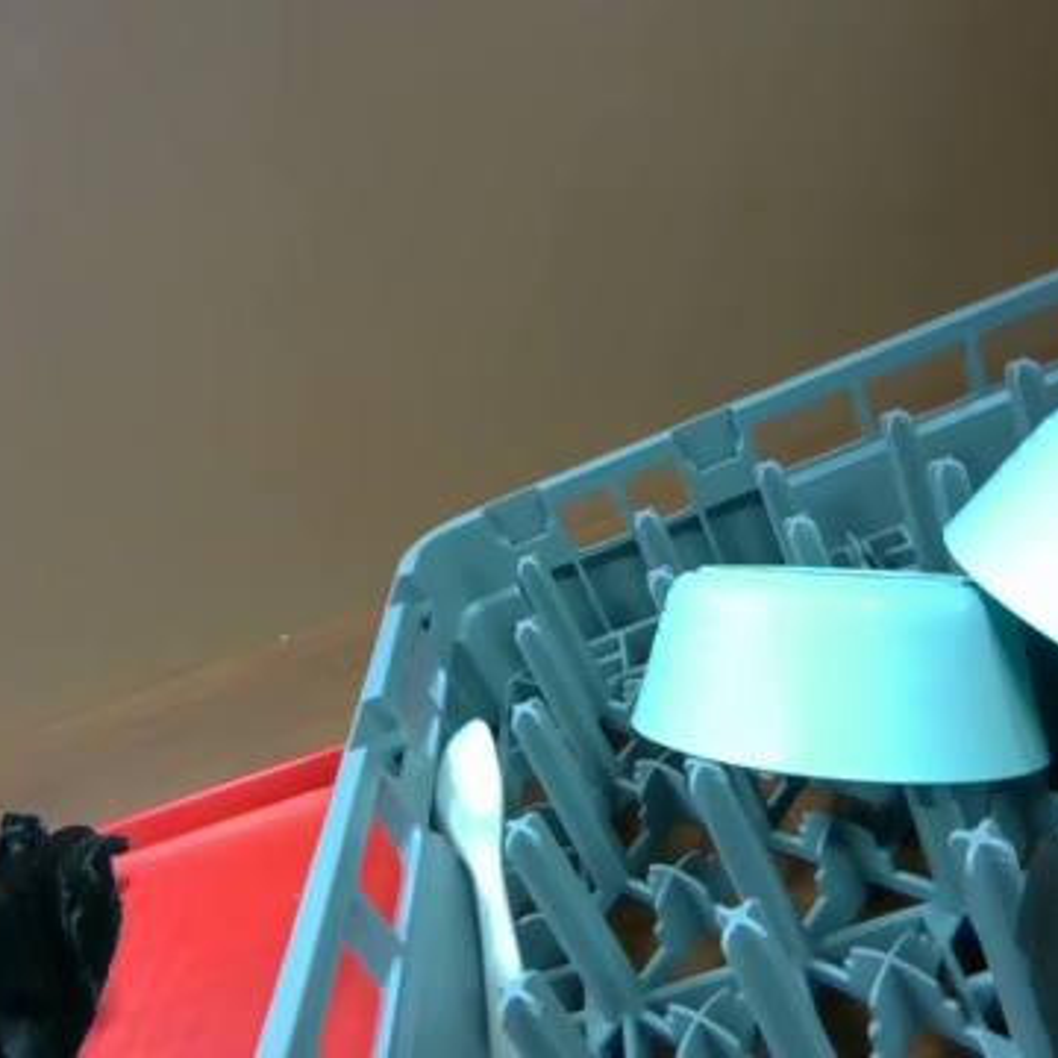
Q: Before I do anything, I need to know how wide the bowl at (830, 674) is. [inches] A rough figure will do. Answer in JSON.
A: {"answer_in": 2}
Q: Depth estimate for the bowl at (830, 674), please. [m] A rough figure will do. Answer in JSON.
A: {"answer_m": 0.24}
